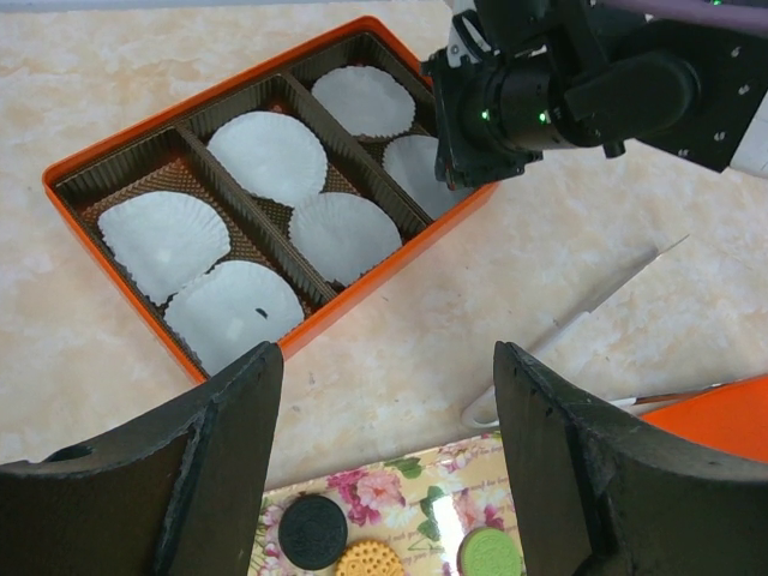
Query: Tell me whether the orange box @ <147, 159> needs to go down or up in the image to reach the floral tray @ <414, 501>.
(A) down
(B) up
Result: A
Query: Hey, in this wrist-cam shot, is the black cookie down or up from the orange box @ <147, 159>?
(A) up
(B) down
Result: B
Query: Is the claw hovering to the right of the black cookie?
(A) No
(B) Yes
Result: B
